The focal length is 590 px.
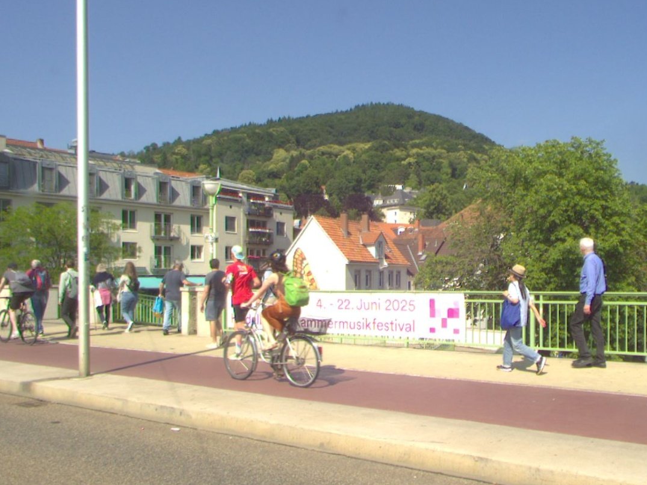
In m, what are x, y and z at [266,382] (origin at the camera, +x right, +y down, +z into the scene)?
(-0.73, 1.78, 7.88)

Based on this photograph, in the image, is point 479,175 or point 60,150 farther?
point 60,150

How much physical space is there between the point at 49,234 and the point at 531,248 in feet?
97.0

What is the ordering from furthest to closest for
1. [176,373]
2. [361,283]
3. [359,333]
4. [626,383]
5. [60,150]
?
1. [60,150]
2. [361,283]
3. [359,333]
4. [176,373]
5. [626,383]

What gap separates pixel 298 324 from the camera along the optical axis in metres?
7.54

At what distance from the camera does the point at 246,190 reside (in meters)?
62.3

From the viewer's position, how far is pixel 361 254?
53.6 metres

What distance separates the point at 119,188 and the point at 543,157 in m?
35.9

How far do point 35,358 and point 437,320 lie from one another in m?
7.10

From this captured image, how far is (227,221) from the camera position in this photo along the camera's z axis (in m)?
58.3

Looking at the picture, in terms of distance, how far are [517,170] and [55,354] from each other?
2774 centimetres

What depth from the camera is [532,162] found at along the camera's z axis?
35076 millimetres

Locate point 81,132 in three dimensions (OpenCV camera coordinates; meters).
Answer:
(-3.39, -1.48, 9.02)

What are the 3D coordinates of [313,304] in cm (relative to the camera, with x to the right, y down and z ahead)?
(-11, 75, 739)

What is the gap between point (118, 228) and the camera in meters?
42.7

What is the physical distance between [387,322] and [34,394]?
5.83m

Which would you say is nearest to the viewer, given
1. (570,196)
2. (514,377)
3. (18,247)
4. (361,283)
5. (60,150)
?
(514,377)

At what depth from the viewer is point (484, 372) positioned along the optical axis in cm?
811

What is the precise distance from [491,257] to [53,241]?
28.8 meters

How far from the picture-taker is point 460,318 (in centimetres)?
1026

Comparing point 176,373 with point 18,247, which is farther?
point 18,247

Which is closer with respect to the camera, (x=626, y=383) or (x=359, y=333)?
(x=626, y=383)

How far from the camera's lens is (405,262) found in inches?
2391
